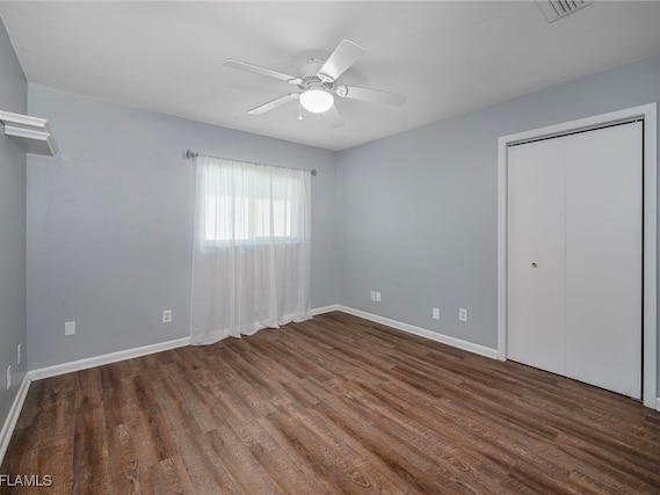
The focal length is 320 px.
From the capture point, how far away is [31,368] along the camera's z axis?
9.10 ft

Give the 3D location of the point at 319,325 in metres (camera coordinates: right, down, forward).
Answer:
(-0.13, 1.03, 4.21)

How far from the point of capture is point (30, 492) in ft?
5.28

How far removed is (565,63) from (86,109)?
157 inches

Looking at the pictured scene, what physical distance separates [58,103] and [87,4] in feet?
4.93

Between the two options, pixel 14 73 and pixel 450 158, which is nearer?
pixel 14 73

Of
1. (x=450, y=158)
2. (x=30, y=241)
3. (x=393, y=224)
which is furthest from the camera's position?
(x=393, y=224)

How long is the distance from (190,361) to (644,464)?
342cm

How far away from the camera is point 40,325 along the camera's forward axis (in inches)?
110

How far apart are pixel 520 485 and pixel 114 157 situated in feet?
13.0

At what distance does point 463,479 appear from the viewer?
1605 millimetres

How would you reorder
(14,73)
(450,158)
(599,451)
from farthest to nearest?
(450,158) → (14,73) → (599,451)

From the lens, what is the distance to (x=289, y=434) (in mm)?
2011

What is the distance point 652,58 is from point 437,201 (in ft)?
6.31

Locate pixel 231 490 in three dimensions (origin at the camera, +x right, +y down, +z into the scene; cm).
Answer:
(-48, 120, 158)

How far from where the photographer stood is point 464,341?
331 centimetres

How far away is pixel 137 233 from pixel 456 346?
3.51 meters

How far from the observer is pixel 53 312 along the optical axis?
2.86 m

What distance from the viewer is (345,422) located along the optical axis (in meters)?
2.11

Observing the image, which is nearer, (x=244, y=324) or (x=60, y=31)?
(x=60, y=31)

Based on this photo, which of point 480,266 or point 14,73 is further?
point 480,266

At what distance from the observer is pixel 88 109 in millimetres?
2982

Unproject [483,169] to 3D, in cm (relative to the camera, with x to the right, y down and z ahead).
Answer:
(154, -78, 312)
